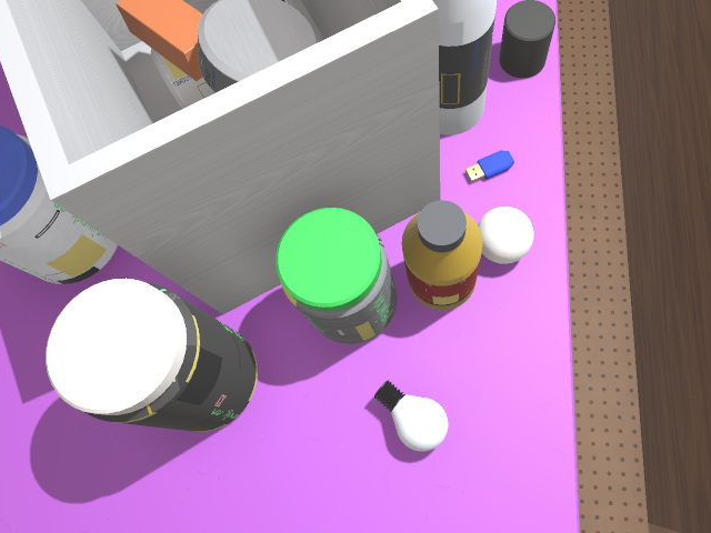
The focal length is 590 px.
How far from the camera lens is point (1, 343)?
50.1 cm

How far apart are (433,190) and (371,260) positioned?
0.419 feet

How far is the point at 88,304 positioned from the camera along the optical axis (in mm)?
342

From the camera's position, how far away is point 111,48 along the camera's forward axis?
538 millimetres

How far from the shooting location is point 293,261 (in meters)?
0.366

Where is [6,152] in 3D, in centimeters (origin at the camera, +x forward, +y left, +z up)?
(40.8, 23.2, 7.6)

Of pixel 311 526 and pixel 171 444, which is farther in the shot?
pixel 171 444

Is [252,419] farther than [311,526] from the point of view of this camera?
Yes

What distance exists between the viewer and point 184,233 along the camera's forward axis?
350 mm

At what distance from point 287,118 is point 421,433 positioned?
0.226m

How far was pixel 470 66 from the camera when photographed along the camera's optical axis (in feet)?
1.375

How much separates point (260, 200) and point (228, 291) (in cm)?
11.5

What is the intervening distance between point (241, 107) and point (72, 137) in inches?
3.69

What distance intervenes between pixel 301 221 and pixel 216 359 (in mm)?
101

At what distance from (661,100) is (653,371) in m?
0.550

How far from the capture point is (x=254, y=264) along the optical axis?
42.9 centimetres

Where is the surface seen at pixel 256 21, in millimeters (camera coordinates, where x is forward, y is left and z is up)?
(421, 70, 173)

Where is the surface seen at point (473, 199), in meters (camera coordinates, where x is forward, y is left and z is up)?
(0.482, -0.098, 0.056)

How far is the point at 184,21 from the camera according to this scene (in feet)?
1.511

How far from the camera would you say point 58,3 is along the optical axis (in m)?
0.428
